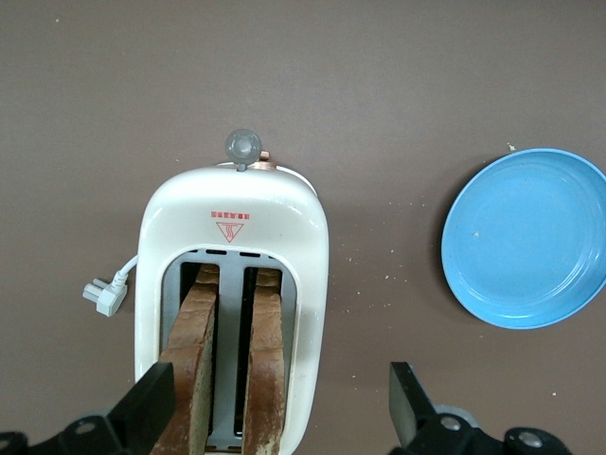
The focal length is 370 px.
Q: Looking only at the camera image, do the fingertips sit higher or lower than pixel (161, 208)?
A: Lower
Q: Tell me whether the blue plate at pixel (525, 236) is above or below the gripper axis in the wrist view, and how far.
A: Up 35 mm
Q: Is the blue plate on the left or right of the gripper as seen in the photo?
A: Right
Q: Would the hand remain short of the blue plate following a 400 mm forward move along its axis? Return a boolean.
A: False
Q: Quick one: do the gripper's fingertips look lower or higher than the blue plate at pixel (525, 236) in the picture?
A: Lower
